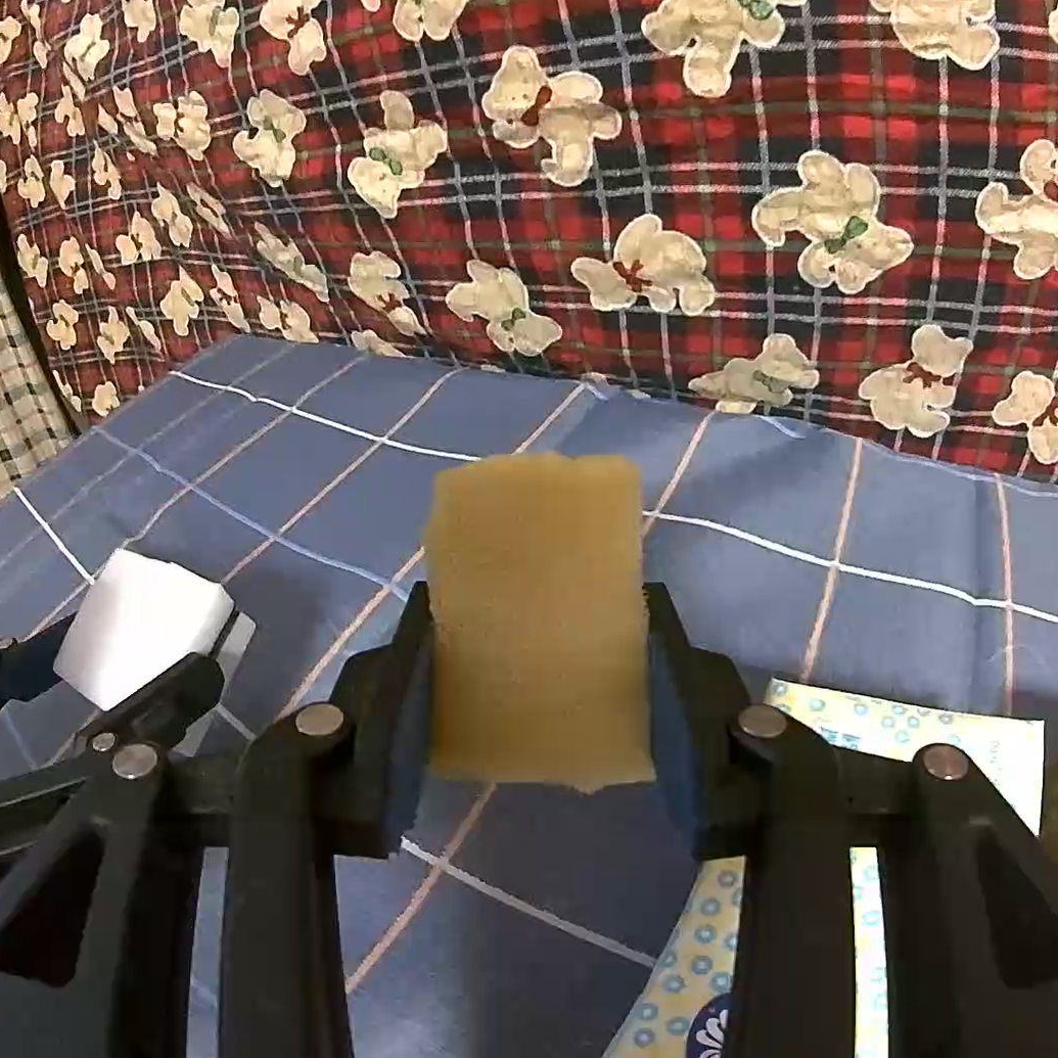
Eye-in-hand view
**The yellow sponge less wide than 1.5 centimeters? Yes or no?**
no

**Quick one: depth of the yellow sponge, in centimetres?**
11.2

